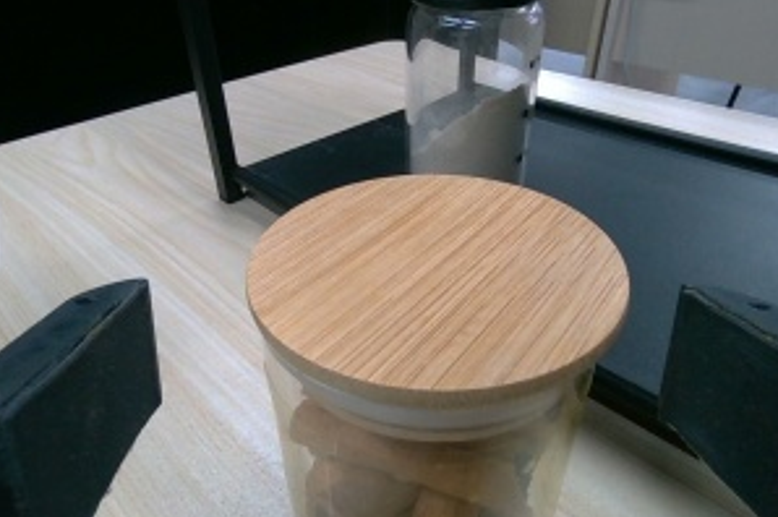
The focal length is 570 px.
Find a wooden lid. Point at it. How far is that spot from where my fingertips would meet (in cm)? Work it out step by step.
Where the fingertips would meet: at (399, 298), depth ≈ 11.2 cm
Wooden lid: at (437, 283), depth ≈ 9.7 cm
Ahead = object depth − fingertip depth = 9.7 − 11.2 = -1.5 cm
Right of the fingertips ≈ 0.5 cm
Down from the fingertips ≈ -0.3 cm
Distance = √(ahead² + right² + down²) = √((-1.5)² + 0.5² + (-0.3)²) = 1.6 cm
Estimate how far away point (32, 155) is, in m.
0.369
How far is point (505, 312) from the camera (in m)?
0.089
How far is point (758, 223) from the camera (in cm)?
24.6
